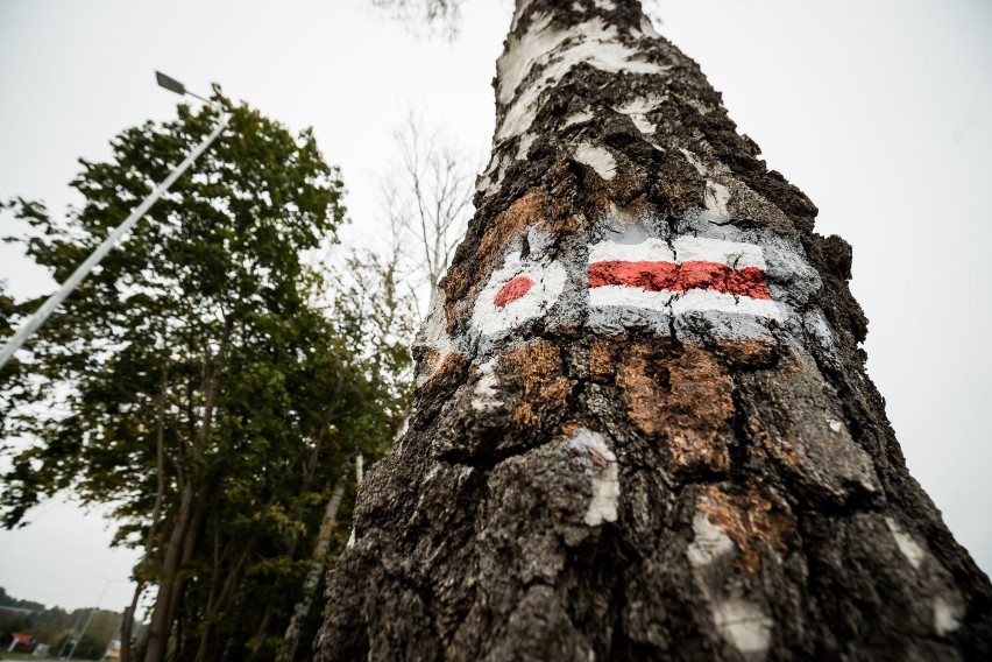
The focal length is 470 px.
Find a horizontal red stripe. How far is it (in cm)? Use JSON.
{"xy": [680, 276], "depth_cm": 37.8}
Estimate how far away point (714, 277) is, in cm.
37.3
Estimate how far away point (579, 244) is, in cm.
40.8
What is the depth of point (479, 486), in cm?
31.4
